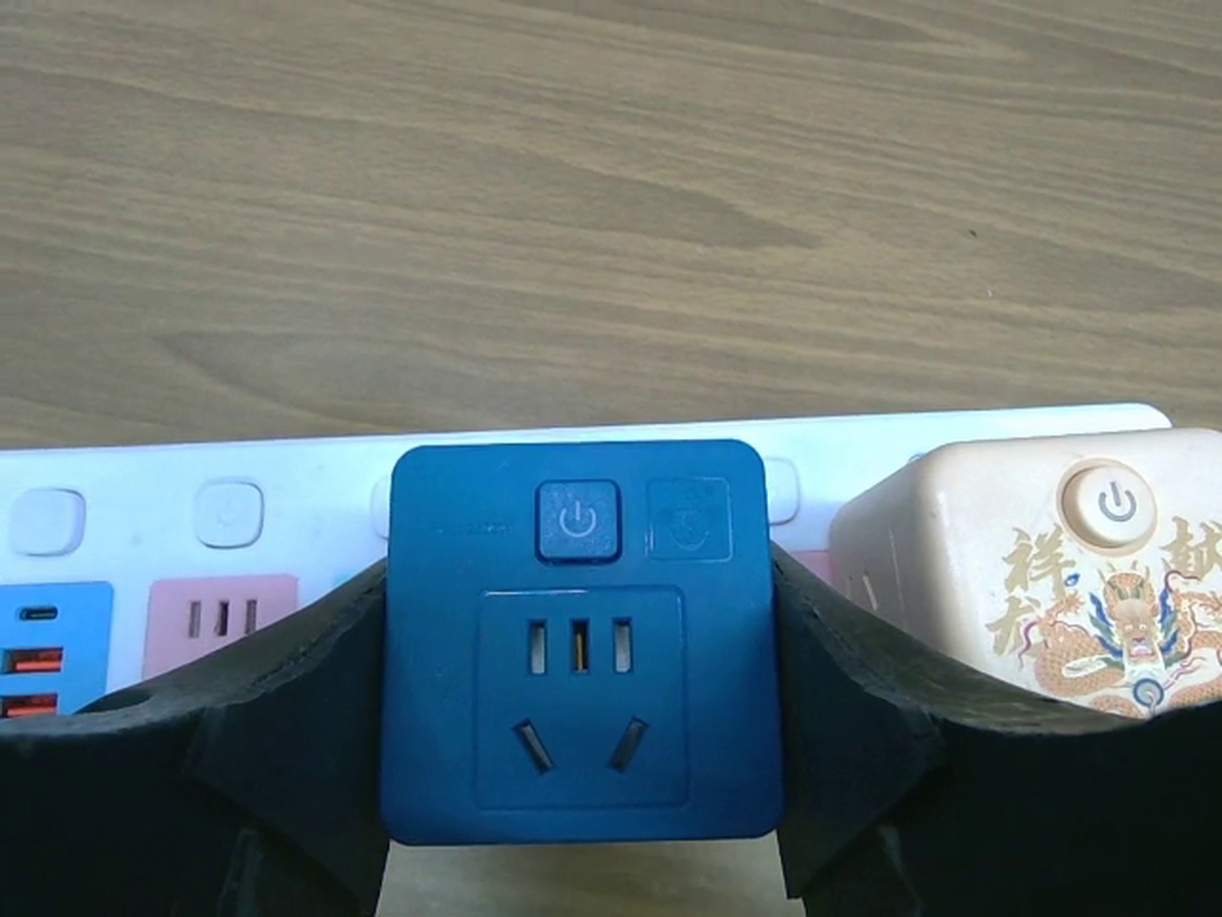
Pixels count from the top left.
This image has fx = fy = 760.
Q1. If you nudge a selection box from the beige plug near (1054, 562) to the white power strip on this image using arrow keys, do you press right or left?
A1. left

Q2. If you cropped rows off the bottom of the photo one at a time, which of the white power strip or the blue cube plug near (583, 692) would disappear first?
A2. the blue cube plug

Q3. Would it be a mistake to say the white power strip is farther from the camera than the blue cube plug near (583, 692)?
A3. no

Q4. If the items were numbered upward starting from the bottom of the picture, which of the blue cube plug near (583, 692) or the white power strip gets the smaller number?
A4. the blue cube plug

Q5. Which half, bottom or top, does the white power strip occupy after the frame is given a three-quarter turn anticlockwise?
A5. top

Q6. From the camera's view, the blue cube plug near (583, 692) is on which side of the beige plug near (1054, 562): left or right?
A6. left

